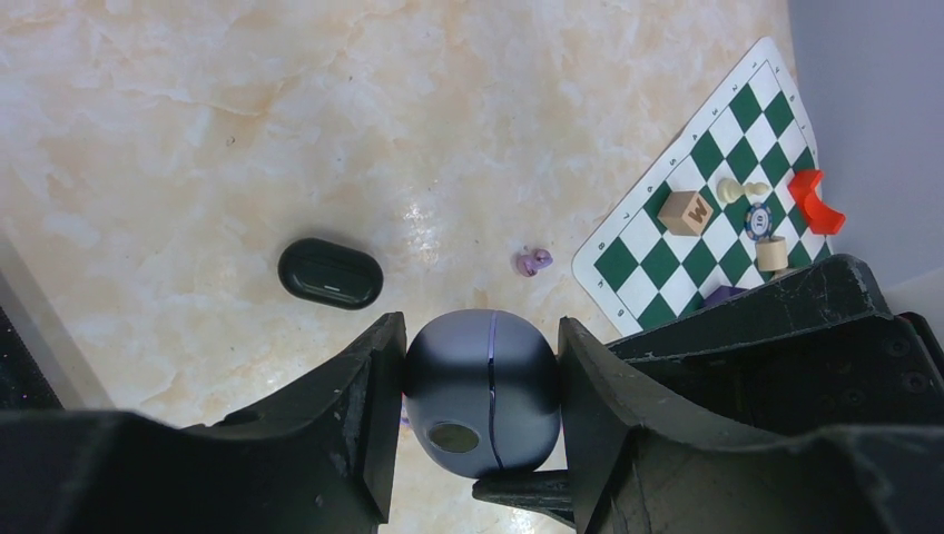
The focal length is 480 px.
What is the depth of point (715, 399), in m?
0.167
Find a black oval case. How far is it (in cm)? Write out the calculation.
Location: (332, 275)
Opposite edges: (279, 260), (381, 287)
Apparent size = √((381 - 279)² + (287 - 260)²) = 106 px
Physical size ≈ 6.6 cm
Depth = focal length × physical size / apparent size = 480 × 6.6 / 106 = 29.9 cm
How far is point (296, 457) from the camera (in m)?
0.066
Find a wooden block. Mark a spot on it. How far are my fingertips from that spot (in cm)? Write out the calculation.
Where the fingertips would meet: pixel (479, 329), depth ≈ 14.9 cm
Wooden block: pixel (686, 210), depth ≈ 42.1 cm
Forward = object depth - fingertip depth = 42.1 - 14.9 = 27.2 cm
Right of the fingertips ≈ 18.1 cm
Down from the fingertips ≈ -6.9 cm
Distance = √(forward² + right² + down²) = √(27.2² + 18.1² + (-6.9)²) = 33.4 cm
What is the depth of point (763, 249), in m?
0.504
